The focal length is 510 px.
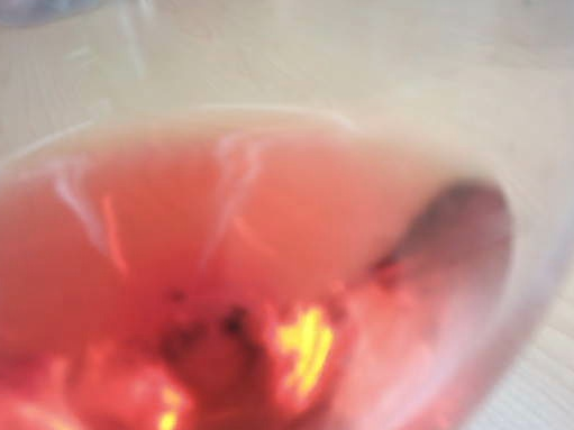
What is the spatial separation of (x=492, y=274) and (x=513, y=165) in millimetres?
104

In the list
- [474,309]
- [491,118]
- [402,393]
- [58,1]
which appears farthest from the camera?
[58,1]

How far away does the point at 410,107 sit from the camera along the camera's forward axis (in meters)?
0.398

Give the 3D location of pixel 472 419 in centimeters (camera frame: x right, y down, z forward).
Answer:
(6.7, 7.4, 18.5)

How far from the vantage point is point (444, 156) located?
0.335 m

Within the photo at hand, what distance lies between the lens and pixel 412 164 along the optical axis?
13.03 inches

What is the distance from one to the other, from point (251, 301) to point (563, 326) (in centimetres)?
13.6

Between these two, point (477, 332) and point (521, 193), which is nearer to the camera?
point (477, 332)

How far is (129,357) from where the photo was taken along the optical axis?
0.722 feet

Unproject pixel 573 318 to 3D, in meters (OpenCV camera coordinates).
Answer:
(0.122, 0.044, 0.218)

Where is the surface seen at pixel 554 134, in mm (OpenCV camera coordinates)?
(179, -54, 346)

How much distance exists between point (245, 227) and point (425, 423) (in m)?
0.146

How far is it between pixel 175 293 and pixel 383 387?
110 millimetres

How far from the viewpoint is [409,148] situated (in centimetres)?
34.9

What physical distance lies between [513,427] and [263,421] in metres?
0.090

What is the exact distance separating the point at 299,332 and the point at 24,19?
2.079 feet

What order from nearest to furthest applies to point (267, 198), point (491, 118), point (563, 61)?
point (267, 198) < point (491, 118) < point (563, 61)

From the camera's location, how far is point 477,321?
8.76 inches

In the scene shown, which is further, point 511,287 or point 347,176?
point 347,176

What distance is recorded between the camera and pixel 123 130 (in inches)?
15.80

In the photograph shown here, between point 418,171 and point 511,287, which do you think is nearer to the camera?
point 511,287

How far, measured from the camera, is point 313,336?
8.70 inches

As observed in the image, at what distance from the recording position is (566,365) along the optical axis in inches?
7.84
